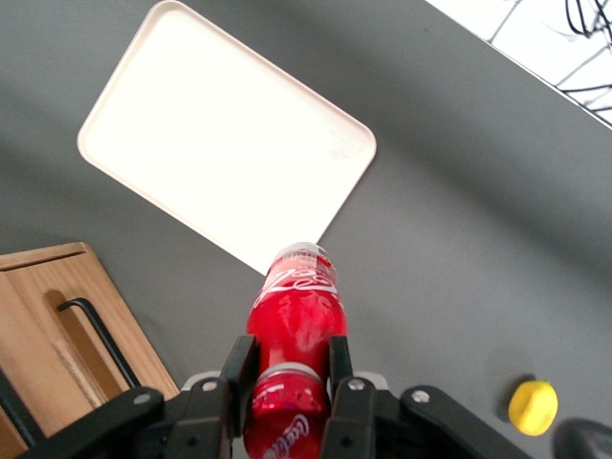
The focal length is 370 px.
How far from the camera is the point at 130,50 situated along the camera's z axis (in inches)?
21.03

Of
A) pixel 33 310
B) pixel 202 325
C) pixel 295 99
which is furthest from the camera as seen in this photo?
pixel 202 325

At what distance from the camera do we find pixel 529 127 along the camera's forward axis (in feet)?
1.791

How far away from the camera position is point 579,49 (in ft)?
1.749

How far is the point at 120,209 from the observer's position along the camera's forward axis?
559mm

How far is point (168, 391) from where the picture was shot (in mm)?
564

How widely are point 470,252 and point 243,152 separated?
0.379m

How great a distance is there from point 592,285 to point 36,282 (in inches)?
30.72

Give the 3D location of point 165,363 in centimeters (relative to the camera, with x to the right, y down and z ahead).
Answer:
(-23.1, 21.4, 58.4)

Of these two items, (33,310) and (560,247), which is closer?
(33,310)

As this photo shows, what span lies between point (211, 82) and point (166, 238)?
0.243 m

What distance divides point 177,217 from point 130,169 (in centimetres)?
10.0

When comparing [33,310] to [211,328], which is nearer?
[33,310]

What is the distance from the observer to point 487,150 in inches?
21.63

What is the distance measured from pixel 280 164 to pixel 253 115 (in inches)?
3.25

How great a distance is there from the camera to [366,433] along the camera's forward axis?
0.262 ft

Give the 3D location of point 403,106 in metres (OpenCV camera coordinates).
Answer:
(0.137, -0.182, 0.543)

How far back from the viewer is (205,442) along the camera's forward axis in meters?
0.079

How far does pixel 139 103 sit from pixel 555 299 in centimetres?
70.4

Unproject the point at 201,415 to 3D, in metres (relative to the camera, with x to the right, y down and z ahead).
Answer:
(-0.028, 0.047, 0.093)

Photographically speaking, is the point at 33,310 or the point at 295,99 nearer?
the point at 33,310

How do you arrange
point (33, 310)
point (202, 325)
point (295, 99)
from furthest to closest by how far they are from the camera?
1. point (202, 325)
2. point (295, 99)
3. point (33, 310)

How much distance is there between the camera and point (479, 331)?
57.8 centimetres
